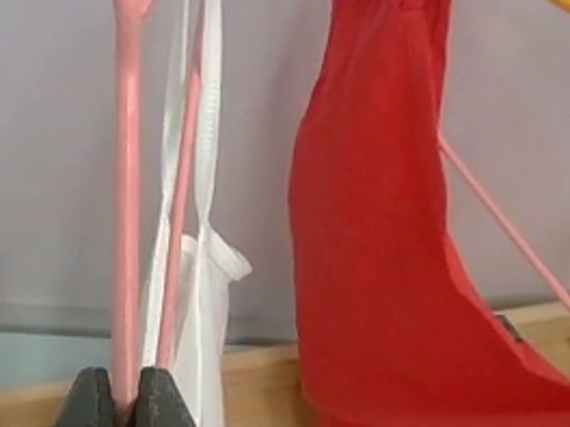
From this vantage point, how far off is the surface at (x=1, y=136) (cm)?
57.8 cm
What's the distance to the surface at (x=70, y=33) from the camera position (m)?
0.514 m
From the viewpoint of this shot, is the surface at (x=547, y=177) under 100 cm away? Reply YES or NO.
YES
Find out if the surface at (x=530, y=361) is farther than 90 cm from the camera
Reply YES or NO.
NO
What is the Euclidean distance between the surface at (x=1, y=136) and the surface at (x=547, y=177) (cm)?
39.5 cm
